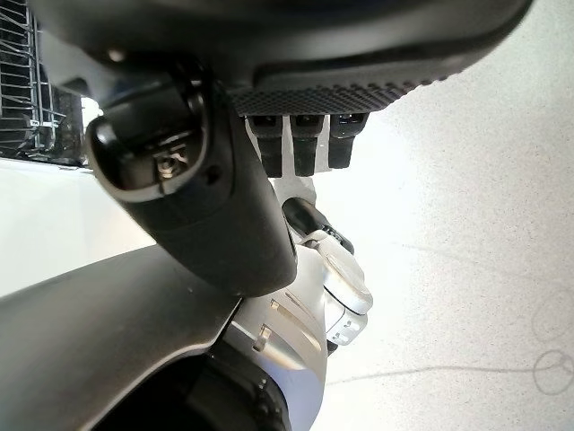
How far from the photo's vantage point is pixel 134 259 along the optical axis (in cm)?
10.3

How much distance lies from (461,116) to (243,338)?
66.0 cm

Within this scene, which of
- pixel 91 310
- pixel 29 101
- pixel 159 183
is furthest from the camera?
pixel 29 101

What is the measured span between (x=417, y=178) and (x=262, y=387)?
1.945 ft

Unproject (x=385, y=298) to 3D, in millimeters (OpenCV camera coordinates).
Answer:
(222, 171, 615)

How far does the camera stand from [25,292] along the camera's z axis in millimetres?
86

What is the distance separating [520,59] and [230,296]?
76.1cm

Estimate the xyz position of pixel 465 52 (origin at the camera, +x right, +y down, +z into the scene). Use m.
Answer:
(0.033, -0.032, 0.051)

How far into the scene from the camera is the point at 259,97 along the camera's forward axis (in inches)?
2.68

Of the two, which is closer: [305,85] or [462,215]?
[305,85]

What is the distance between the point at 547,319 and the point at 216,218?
0.781 meters

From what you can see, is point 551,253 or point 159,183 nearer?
point 159,183

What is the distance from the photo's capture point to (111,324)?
0.258ft

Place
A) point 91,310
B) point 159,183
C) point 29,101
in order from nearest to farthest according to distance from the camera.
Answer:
point 159,183 < point 91,310 < point 29,101

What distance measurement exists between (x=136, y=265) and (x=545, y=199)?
742mm

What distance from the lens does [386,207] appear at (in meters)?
0.601

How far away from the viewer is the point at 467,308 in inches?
23.18

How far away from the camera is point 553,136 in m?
0.546

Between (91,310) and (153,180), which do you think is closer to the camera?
(153,180)

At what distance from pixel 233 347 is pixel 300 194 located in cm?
54.1

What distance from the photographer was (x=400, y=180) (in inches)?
23.33

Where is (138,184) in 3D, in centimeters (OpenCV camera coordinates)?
(-2.9, -0.8, 5.4)

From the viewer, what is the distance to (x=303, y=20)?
0.144 ft
